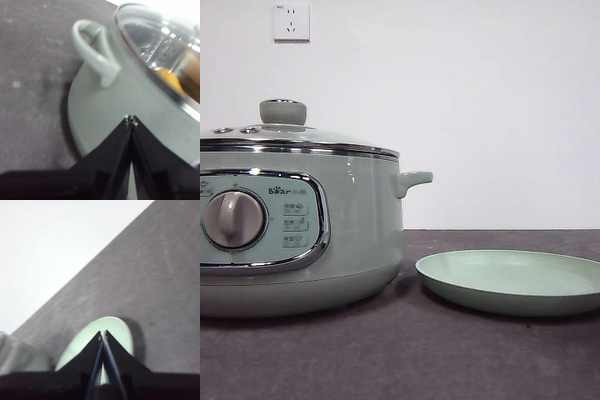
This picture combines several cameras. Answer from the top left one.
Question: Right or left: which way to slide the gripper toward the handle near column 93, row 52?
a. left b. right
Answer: a

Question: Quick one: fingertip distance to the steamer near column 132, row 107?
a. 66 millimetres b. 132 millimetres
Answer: a

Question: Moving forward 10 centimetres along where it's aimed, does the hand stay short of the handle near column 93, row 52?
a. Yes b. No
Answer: b

